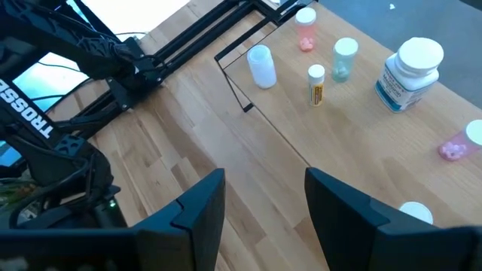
[request] If this image were mirrored top-to-bottom, would the white-capped bottle at (409, 76) then be to the left or right of the white cap at (305, 18)?
a. left
b. right
[reply] b. right
[request] Viewed upside down, would the white-capped bottle at (409, 76) look higher in the photo than the white cap at (305, 18)?
a. yes
b. no
[reply] a. yes
[request] To make the centring error on the small bottle at (345, 48) worse, should the camera be rotated left or right?
a. left
b. right
[reply] a. left
